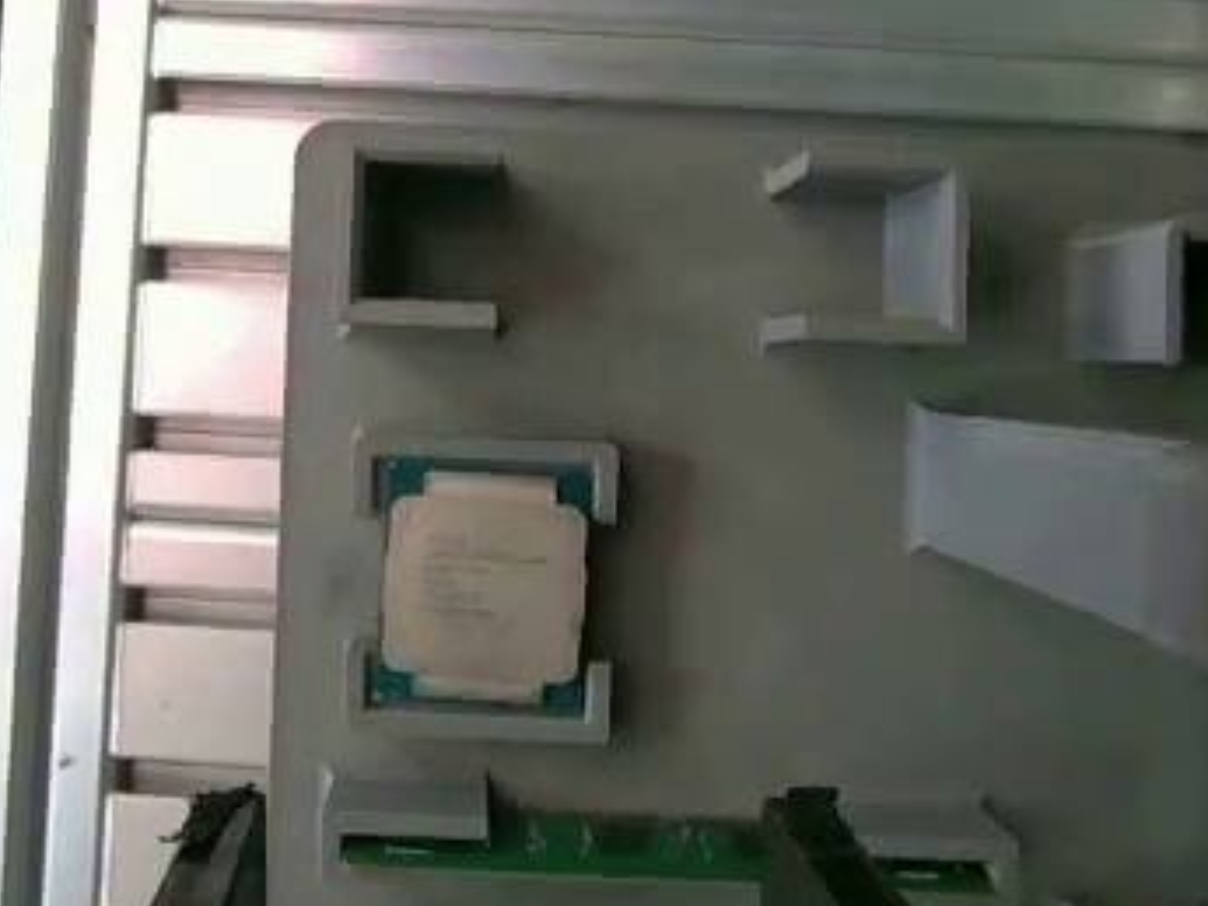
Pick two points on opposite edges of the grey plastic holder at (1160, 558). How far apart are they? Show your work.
Physical size ≈ 2.7 cm
Edges: (1151, 640), (1174, 438)
Size in pixels = √((1174 − 1151)² + (640 − 438)²) = 203 px
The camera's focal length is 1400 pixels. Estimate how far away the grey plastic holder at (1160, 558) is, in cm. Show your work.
Distance = focal length × physical size / size in pixels = 1400 × 2.7 / 203 = 18.6 cm
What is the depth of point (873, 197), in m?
0.30
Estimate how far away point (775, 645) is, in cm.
31.2
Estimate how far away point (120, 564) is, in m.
0.33
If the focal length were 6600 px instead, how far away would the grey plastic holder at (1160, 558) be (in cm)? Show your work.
Distance = focal length × physical size / size in pixels = 6600 × 2.7 / 203 = 87.8 cm
